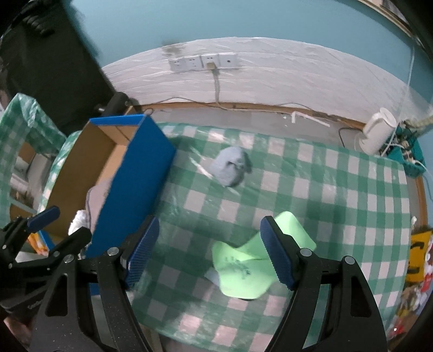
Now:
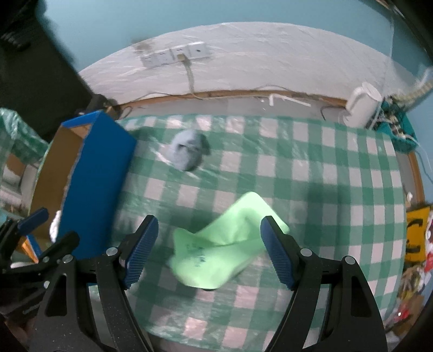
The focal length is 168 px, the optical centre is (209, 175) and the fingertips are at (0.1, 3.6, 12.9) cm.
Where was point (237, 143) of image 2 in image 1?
[276, 165]
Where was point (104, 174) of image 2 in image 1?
[143, 181]
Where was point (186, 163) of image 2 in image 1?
[232, 180]
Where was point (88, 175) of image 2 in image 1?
[128, 181]
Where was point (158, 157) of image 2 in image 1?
[199, 170]
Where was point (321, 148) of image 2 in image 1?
[347, 175]
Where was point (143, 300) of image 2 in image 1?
[174, 308]
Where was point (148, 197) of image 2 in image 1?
[188, 209]
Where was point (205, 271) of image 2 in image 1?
[241, 283]
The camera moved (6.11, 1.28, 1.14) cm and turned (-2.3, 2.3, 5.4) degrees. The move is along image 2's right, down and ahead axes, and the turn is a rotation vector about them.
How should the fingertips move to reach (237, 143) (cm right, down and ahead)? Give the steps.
Match in image 1: (276, 165)
Lens distortion: too large to triangulate
Estimated depth ~ 28.1 cm
Right of the camera = (x - centre x) * depth / focal length = (237 - 209) * 28.1 / 168 = 4.7 cm
Down from the camera = (y - centre y) * depth / focal length = (143 - 175) * 28.1 / 168 = -5.4 cm
Offset = (right, down, depth) - fingertips = (4.7, -5.4, 28.1) - (0.1, 3.6, 12.9) = (4.6, -9.0, 15.2) cm
If I closed now, would that point be between the fingertips? no
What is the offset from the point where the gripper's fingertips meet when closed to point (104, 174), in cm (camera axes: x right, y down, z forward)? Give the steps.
Match in image 1: (143, 181)
Lens distortion: too large to triangulate
Estimated depth ~ 24.0 cm
Right of the camera ~ -17.6 cm
Down from the camera ~ -0.2 cm
Offset = (right, down, depth) - fingertips = (-17.6, -0.2, 24.0) - (0.1, 3.6, 12.9) = (-17.7, -3.8, 11.1) cm
If I closed now, would that point be between the fingertips? no
